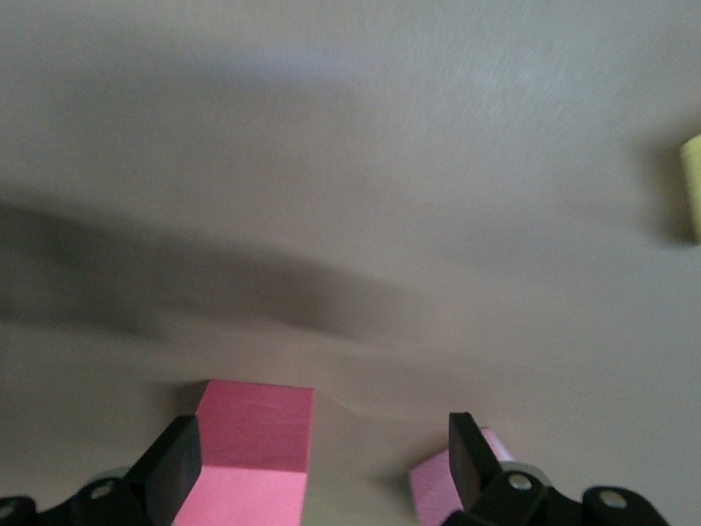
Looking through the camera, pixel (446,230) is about 8.0 inches away.
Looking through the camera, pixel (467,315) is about 8.7 inches away.
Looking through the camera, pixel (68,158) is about 7.3 inches away.
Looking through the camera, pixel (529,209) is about 7.8 inches away.
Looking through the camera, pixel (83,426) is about 9.7 inches away.
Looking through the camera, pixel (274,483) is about 7.4 inches away.
